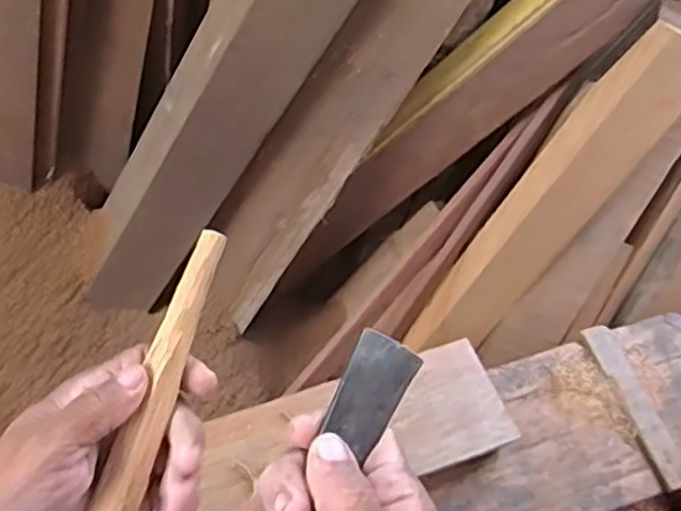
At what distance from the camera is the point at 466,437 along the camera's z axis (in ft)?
2.582

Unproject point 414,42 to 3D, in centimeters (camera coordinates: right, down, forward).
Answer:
(8.4, -25.1, 86.6)

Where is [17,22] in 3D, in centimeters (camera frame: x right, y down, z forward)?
(-36.2, -26.2, 76.2)

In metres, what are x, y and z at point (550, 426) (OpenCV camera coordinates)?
(0.234, 0.194, 0.868)

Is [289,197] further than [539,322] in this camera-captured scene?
No

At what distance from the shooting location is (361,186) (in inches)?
41.54

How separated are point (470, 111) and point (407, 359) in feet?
2.355

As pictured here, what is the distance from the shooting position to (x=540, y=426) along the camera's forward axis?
86.6cm

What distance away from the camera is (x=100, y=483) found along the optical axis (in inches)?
14.21

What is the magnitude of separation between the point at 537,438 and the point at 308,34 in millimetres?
523

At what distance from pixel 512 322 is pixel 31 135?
791 millimetres

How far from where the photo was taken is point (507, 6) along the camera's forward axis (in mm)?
953

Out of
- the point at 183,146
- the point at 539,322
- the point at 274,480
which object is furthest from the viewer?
the point at 539,322

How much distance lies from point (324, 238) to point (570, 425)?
0.430 meters

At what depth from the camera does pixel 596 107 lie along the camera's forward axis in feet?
3.333

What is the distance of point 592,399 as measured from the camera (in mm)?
886

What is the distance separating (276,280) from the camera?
43.34 inches

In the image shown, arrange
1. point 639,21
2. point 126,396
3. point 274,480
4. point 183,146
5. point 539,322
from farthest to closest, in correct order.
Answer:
point 539,322 → point 639,21 → point 183,146 → point 126,396 → point 274,480

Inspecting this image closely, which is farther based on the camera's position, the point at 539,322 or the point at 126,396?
the point at 539,322

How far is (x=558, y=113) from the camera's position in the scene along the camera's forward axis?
1.071m

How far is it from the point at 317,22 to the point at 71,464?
58.9cm

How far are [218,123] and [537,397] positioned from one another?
0.494 metres

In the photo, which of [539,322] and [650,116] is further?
[539,322]
